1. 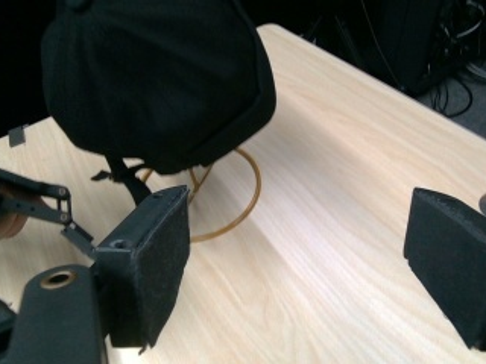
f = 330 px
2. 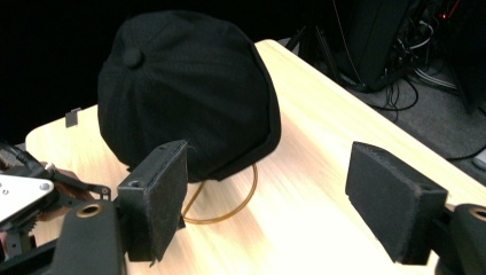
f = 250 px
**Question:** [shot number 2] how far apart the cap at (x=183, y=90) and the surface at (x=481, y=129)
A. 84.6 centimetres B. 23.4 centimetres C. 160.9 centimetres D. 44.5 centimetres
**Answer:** C

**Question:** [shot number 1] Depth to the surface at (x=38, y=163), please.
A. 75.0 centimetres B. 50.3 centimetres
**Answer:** B

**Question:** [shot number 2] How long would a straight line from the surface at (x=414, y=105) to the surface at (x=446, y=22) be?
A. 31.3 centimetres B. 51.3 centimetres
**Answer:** B

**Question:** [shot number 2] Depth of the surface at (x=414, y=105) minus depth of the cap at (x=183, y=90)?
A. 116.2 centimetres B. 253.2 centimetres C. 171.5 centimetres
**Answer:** A

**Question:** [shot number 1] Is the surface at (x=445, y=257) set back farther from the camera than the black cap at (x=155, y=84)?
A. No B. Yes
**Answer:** A

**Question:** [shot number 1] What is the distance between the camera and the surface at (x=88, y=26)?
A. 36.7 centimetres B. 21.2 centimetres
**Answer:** B

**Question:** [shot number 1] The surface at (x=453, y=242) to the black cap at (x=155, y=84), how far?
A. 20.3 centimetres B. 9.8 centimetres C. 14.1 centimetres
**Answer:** A

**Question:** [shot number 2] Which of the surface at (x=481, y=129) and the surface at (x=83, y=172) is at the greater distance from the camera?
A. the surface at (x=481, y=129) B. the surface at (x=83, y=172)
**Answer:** A

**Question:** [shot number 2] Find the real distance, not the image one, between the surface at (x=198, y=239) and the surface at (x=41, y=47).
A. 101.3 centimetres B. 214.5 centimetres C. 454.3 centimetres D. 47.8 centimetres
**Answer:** A

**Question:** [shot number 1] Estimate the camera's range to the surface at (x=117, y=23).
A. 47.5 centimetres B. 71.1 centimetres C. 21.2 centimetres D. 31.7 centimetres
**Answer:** C

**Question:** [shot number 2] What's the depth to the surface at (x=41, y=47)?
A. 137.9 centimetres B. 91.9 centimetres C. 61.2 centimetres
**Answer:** B

